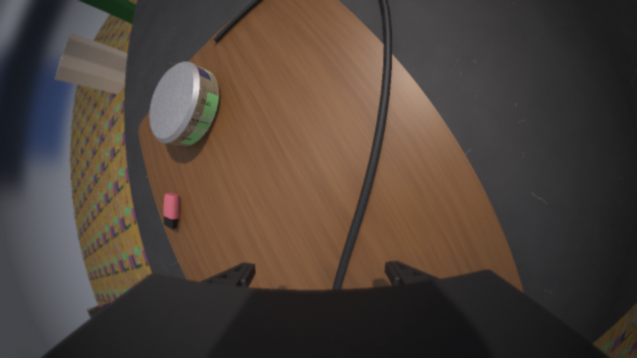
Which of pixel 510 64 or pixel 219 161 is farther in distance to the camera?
pixel 219 161

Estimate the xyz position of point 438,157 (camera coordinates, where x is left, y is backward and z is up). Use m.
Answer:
(-0.082, -0.146, 0.015)

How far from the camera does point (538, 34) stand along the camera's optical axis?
0.110 metres

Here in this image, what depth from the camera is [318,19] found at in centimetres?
17.4

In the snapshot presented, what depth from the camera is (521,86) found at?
12.2cm

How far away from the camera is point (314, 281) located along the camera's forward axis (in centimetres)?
17.4

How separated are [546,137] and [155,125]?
1.150 ft

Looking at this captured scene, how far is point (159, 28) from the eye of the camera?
10.49 inches

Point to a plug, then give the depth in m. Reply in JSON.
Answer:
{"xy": [171, 210], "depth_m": 0.214}

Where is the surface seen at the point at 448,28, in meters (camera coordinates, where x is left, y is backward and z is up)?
(-0.105, -0.140, 0.122)

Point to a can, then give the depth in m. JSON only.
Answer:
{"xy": [184, 104], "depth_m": 0.177}

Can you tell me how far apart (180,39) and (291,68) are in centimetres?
20.2

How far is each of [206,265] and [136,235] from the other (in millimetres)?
1861

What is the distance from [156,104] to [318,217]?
0.200 m

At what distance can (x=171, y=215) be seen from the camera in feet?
0.704

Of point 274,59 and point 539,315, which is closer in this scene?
point 539,315

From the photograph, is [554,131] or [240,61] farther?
[240,61]

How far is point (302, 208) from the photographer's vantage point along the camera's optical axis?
17.8 cm

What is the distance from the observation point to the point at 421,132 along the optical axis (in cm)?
14.9
